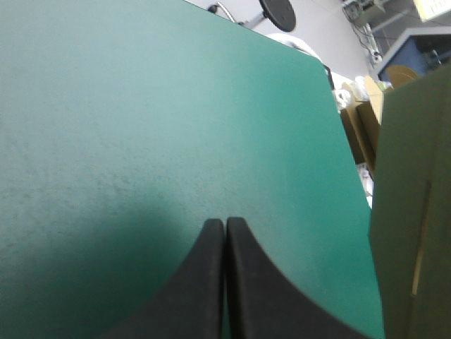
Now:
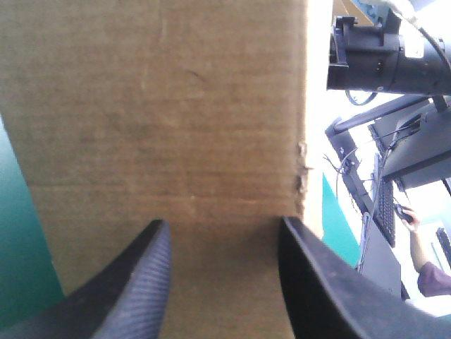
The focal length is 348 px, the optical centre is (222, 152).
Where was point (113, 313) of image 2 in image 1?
on the gripper
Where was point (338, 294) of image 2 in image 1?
on the gripper
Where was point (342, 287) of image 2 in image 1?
on the gripper
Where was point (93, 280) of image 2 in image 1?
on the gripper
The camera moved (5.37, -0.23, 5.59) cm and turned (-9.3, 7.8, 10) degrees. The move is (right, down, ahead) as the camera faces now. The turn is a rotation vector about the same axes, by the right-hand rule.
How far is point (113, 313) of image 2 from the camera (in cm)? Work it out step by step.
Match in image 1: it moves with the camera, so can't triangulate
Depth ≈ 6.6 cm
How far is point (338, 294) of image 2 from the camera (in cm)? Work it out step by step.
Match in image 1: it moves with the camera, so can't triangulate
Depth ≈ 7.3 cm
